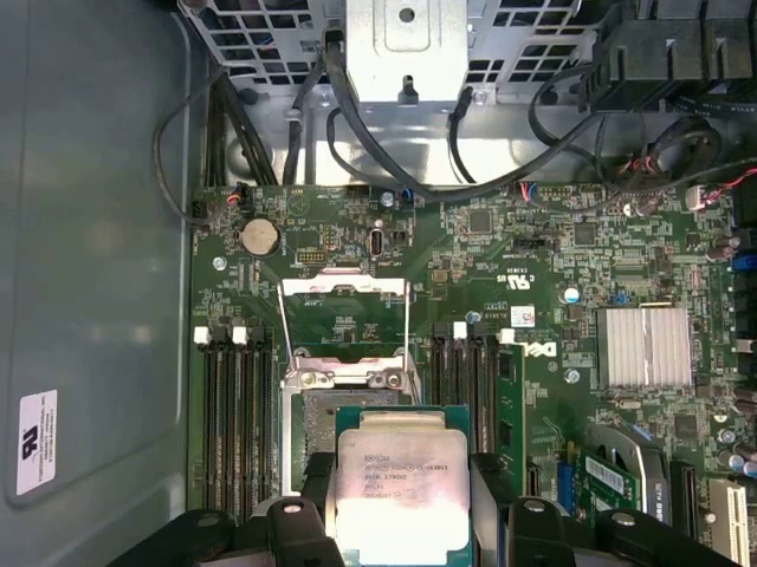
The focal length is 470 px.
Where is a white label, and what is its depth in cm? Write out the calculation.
Pixel: (36, 469)
Opposite edges: (35, 487), (38, 393)
Span in pixels = √((38 − 35)² + (487 − 393)²) = 94 px
Actual span ≈ 3.0 cm
Depth = focal length × actual span ÷ span in pixels = 470 × 3.0 ÷ 94 = 15.0 cm
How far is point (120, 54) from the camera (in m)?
0.196
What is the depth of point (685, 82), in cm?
19.1
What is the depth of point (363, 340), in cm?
25.9
